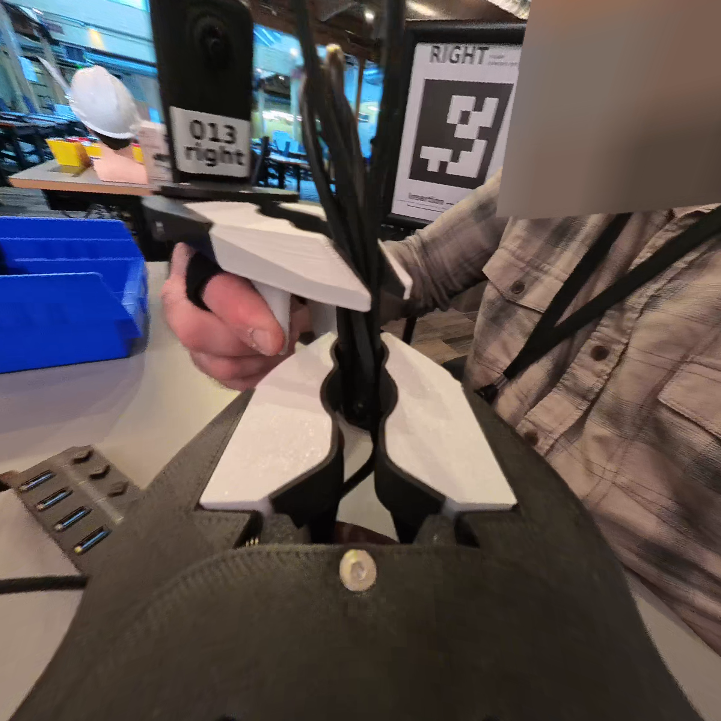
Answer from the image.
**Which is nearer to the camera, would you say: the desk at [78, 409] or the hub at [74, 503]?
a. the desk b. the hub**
b. the hub

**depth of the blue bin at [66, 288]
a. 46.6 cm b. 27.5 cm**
b. 27.5 cm

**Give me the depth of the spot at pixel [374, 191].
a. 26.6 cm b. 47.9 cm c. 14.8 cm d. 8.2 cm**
d. 8.2 cm

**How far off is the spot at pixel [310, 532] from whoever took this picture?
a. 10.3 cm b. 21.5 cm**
b. 21.5 cm

